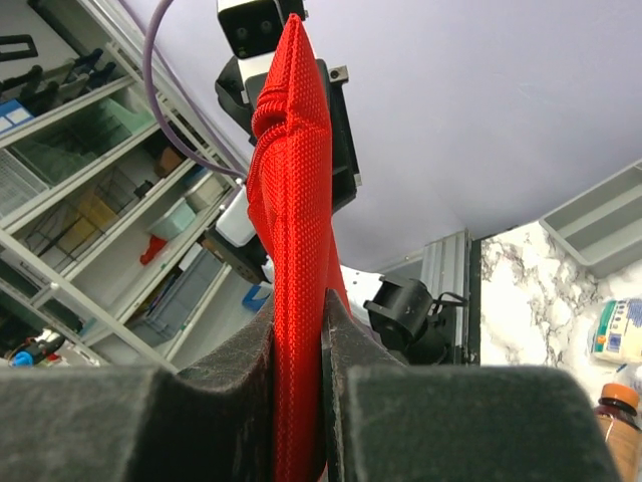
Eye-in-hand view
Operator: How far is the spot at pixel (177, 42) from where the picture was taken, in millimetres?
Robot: Estimated at 717 millimetres.
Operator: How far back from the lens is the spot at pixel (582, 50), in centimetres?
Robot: Somewhere near 54.0 centimetres.
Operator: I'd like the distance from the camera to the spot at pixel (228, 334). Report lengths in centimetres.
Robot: Estimated at 285.1 centimetres.
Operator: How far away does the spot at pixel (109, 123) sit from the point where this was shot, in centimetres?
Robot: Close to 232.3 centimetres.
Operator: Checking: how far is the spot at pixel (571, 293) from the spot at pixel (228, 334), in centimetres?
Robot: Approximately 261.3 centimetres.
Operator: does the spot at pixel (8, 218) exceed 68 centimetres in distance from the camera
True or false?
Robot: true
